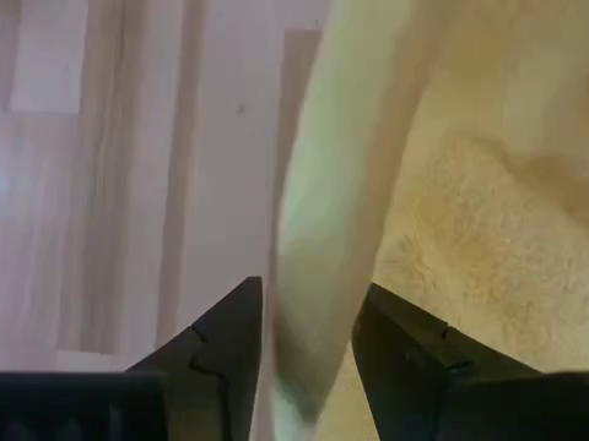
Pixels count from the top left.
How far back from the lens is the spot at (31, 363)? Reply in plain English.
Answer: Maybe 16.2 cm.
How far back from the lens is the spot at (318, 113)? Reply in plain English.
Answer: Maybe 15.4 cm.
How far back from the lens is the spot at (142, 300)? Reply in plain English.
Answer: Maybe 16.0 cm.
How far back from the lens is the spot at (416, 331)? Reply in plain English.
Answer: Maybe 7.4 cm.
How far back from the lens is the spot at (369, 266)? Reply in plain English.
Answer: Maybe 14.7 cm.
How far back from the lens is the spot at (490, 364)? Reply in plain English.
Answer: Maybe 6.3 cm.
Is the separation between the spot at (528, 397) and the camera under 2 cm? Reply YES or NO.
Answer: NO
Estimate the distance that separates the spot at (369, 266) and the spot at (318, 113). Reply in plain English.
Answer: Roughly 6.1 cm.
